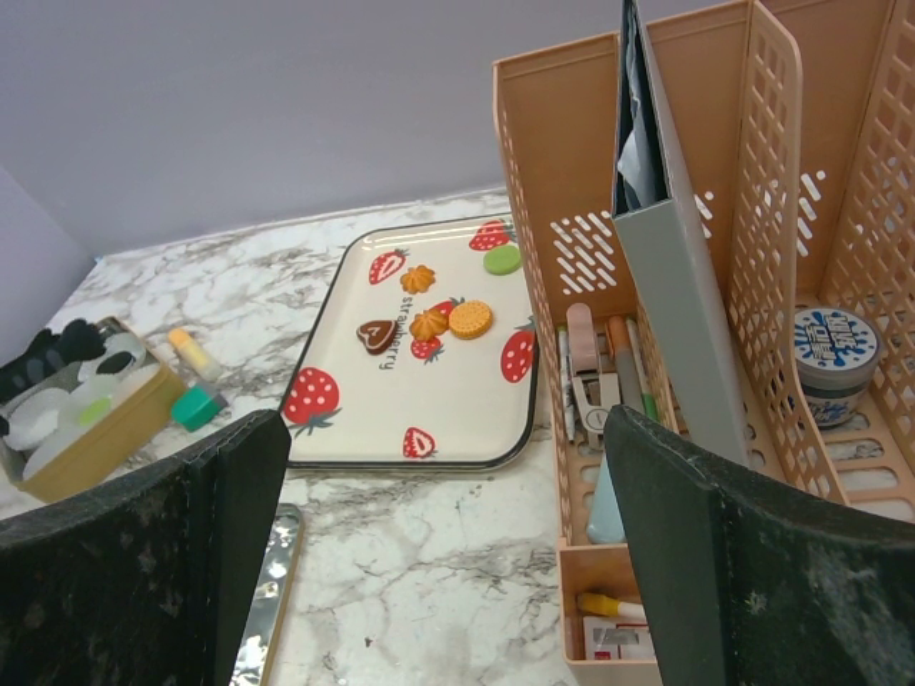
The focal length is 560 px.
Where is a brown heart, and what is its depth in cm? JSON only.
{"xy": [376, 335], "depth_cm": 62.3}
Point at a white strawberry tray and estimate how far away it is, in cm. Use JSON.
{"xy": [446, 403], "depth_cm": 54.1}
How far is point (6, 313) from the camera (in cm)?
84.5
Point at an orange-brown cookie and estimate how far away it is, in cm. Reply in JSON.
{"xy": [418, 279], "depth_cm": 67.2}
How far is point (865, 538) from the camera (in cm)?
6.0
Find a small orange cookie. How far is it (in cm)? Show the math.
Position in the image: (472, 317)
Endpoints: (451, 329), (489, 310)
Span in pixels = √((489 - 451)² + (329 - 310)²) = 42 px
Real span ≈ 4.5 cm
Distance from the camera = focal length × real span / span in pixels = 560 × 4.5 / 42 = 60.0 cm
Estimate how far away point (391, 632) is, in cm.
41.6
